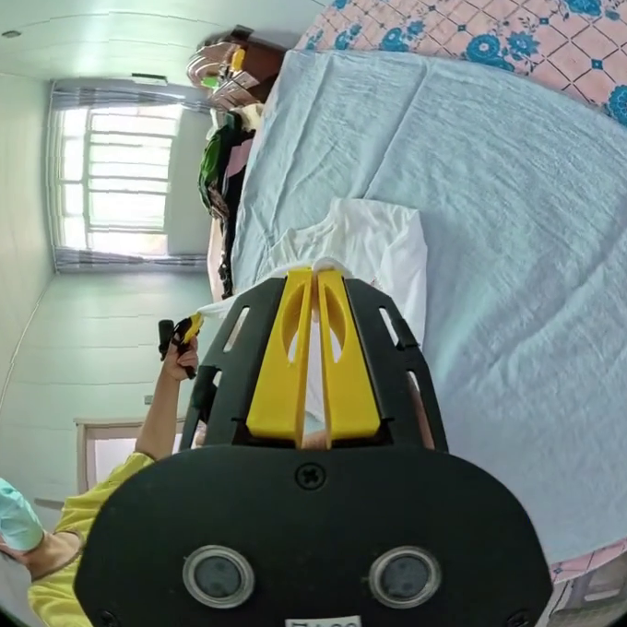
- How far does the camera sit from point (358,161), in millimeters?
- 291 millimeters
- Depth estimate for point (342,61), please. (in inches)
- 11.2 inches
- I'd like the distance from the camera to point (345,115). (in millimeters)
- 301 millimeters
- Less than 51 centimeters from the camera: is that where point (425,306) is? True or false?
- True
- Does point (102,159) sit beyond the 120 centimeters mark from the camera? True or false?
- True
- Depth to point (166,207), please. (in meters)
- 3.435 meters
